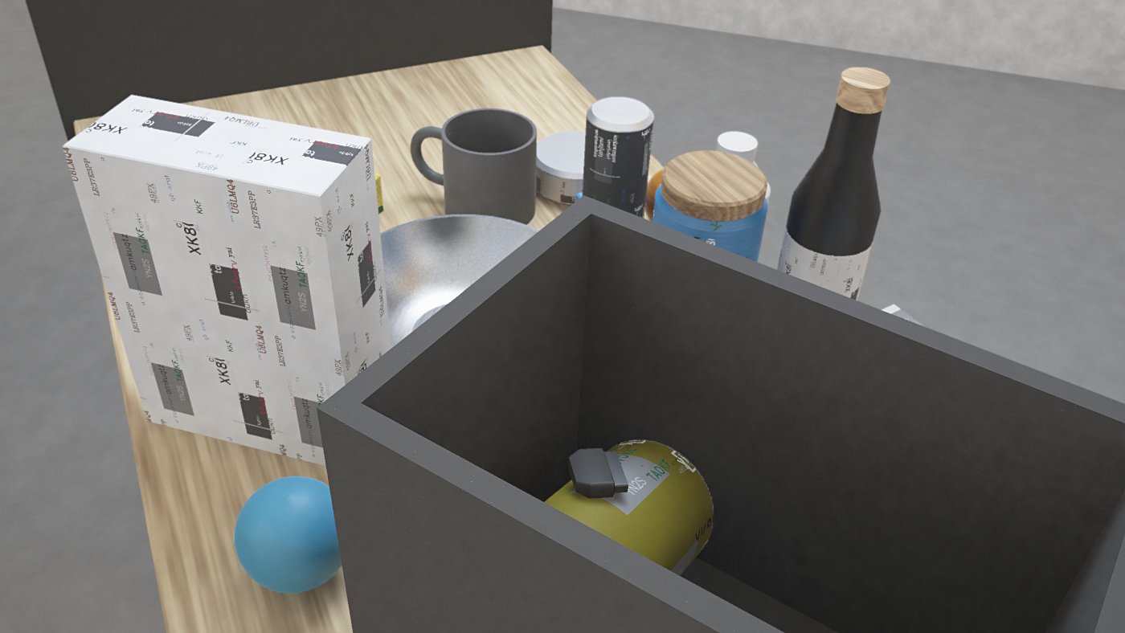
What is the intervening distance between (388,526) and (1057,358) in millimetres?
2034

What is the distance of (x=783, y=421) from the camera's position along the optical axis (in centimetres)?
53.8

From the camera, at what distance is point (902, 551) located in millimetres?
537

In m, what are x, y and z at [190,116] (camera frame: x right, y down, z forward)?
(-0.219, -0.118, 0.609)

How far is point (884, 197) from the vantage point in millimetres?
2617

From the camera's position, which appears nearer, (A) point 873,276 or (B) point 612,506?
(B) point 612,506

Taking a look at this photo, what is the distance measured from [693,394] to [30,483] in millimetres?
1601

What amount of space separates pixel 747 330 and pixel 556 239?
10.6 cm

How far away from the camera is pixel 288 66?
43.22 inches

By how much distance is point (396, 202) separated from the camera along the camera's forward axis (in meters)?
0.942

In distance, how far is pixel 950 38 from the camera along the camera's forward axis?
3190mm

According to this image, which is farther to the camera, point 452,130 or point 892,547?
point 452,130

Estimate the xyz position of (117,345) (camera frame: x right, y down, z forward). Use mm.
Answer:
(-334, 21, 777)

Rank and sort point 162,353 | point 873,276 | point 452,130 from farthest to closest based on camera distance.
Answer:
point 873,276 > point 452,130 > point 162,353

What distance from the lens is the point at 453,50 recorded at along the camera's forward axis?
1.167 meters

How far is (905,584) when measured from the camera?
1.800ft

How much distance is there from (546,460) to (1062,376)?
1811mm
